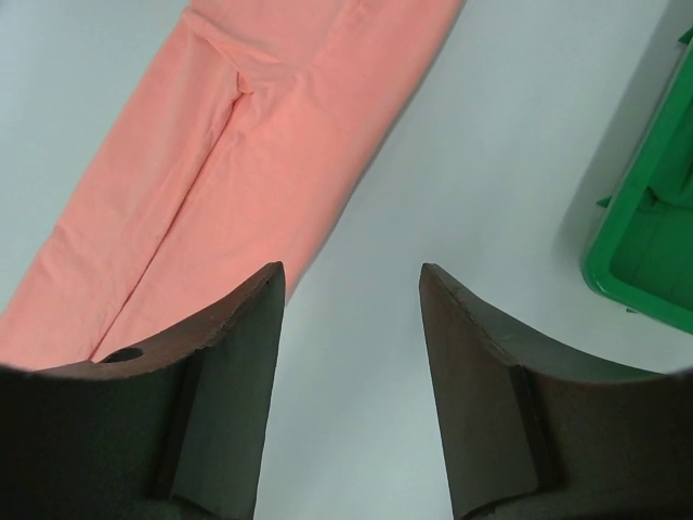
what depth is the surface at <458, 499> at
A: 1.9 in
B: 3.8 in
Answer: B
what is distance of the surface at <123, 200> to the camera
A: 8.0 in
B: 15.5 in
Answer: B
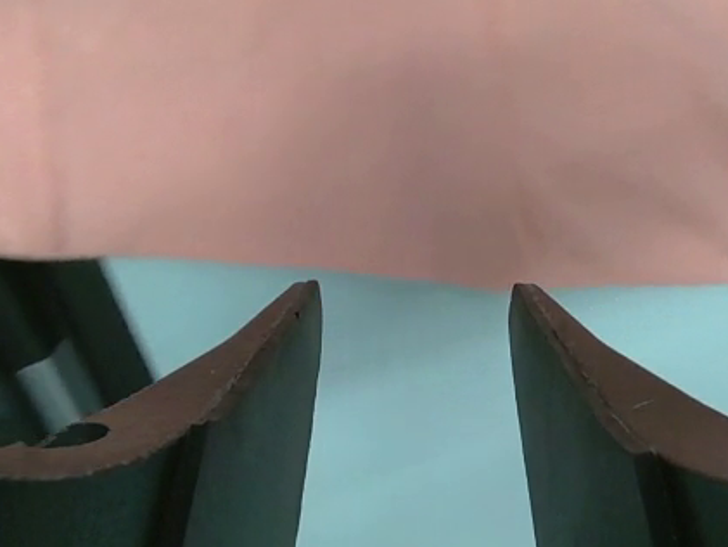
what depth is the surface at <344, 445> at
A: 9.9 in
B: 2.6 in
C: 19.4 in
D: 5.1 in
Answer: A
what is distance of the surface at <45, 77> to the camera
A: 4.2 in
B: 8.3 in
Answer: B
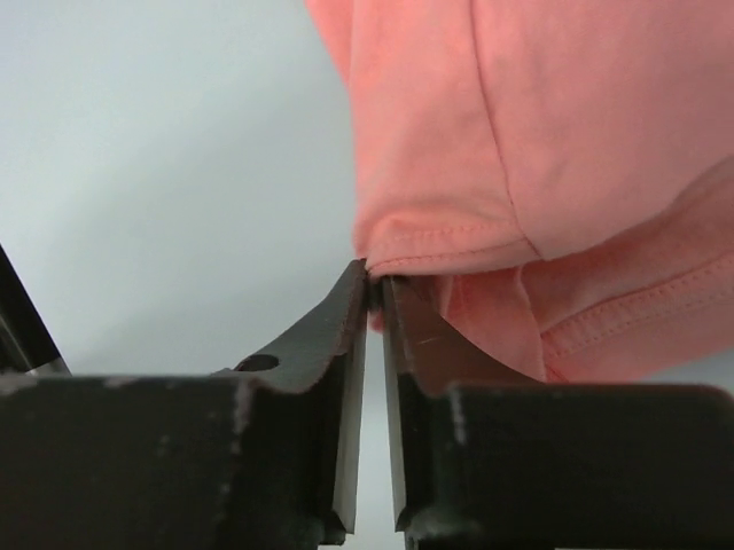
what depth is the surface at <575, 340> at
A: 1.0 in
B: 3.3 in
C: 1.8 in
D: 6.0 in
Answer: D
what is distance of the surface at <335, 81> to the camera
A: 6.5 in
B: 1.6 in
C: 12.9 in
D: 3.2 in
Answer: A
